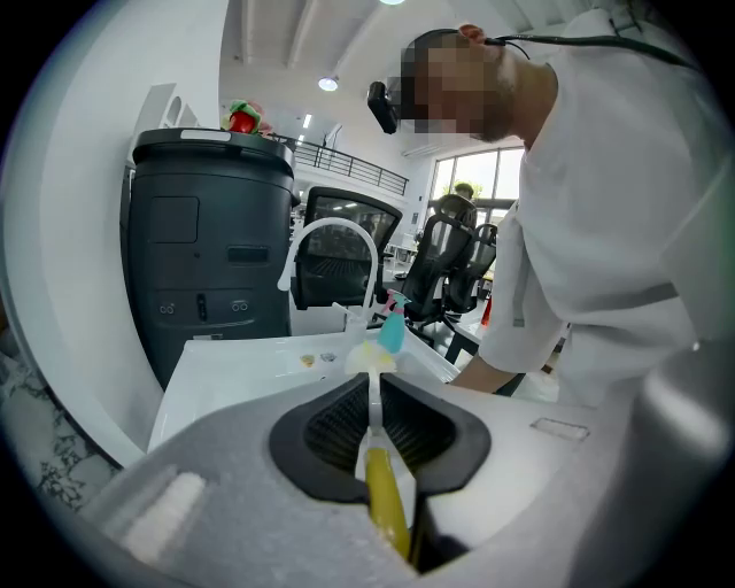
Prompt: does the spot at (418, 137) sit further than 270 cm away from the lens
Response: Yes.

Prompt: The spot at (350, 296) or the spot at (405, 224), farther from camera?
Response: The spot at (405, 224), by depth.

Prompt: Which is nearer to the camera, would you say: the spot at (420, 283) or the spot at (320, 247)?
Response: The spot at (320, 247) is nearer the lens.

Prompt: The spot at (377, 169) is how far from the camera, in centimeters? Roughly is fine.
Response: I'd estimate 534 cm.

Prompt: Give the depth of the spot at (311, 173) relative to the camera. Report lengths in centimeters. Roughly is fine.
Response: I'd say 453 cm.

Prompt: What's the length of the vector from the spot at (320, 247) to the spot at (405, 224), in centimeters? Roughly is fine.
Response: Around 610 cm.

